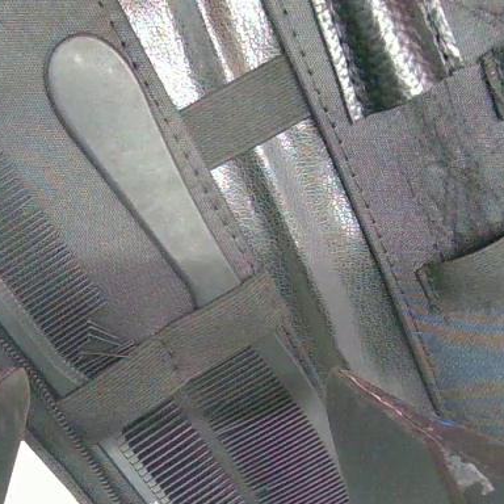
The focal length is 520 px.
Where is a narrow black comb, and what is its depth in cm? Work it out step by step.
Location: (284, 460)
Edge pixels: (253, 491), (324, 446)
Span in the image = sqrt((324 - 253)^2 + (491 - 446)^2) = 84 px
Physical span: about 2.9 cm
Distance from the camera = focal length * physical span / span in the image = 520 * 2.9 / 84 = 18.0 cm
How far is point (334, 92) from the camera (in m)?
0.136
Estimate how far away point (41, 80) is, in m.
0.130
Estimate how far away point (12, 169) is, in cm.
13.5
